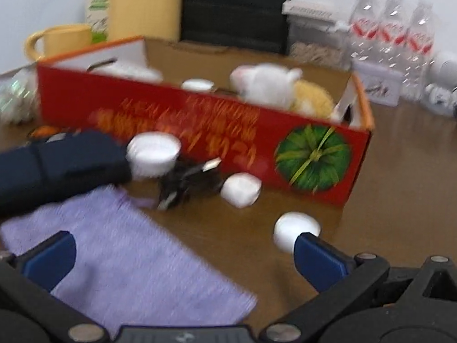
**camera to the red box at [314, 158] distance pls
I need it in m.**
0.245m, roughly.

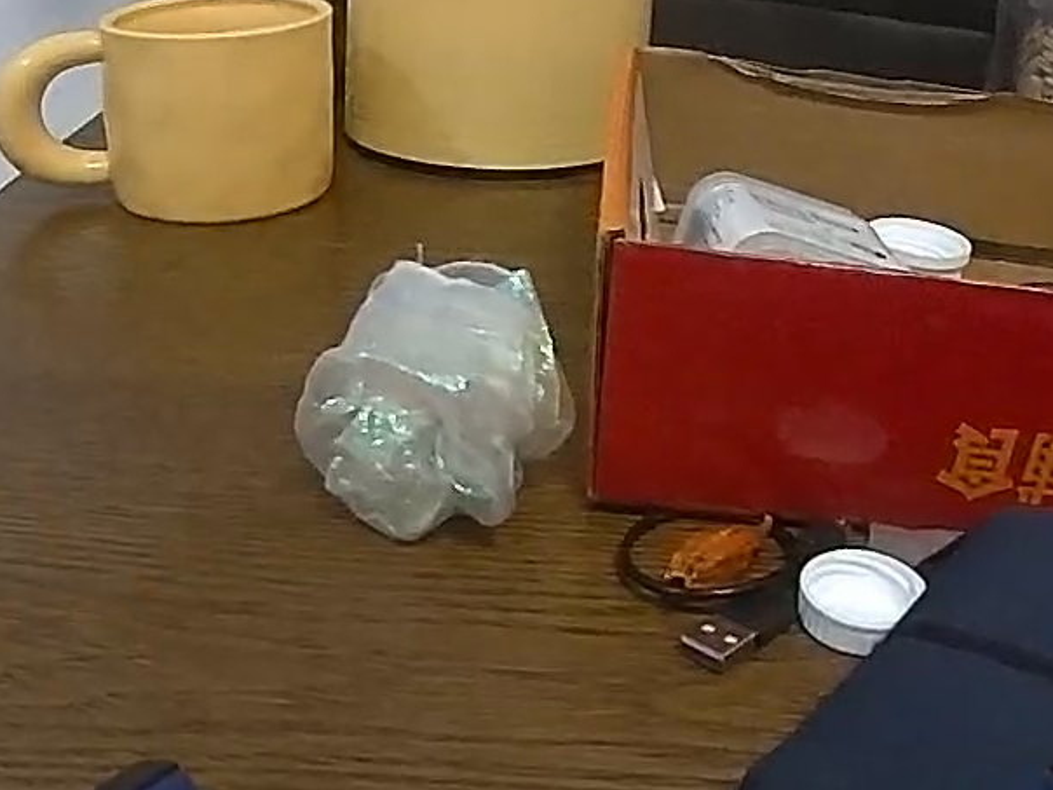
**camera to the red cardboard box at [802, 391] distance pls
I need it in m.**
0.307m, roughly.

